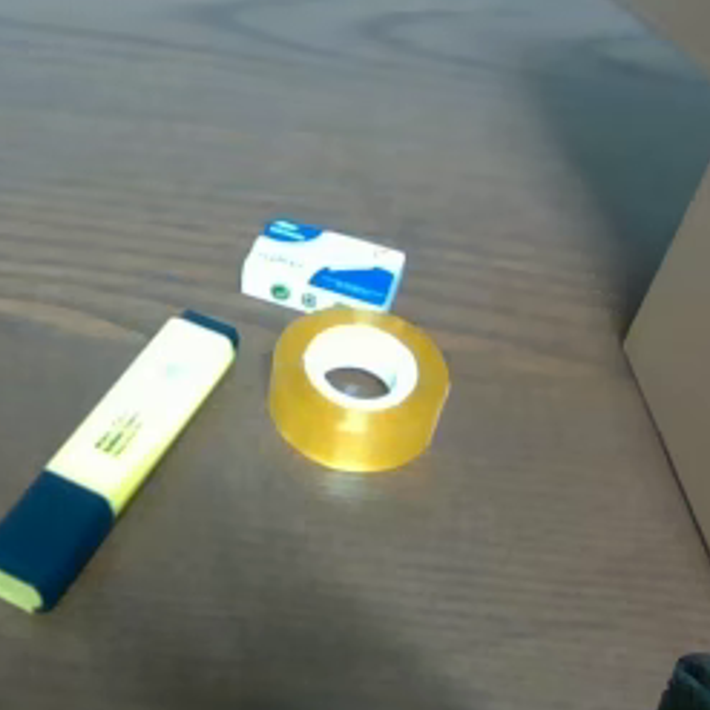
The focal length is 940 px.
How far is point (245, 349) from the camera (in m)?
0.32
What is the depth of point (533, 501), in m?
0.28
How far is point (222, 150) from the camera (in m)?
0.41
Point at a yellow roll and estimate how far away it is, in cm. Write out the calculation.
Pixel: (357, 432)
Opposite edges: (270, 378), (444, 403)
Apparent span = sqrt((444 - 270)**2 + (403 - 378)**2) = 176 px
Physical span ~ 5.4 cm
Distance from the camera = focal length * physical span / apparent span = 940 * 5.4 / 176 = 28.8 cm
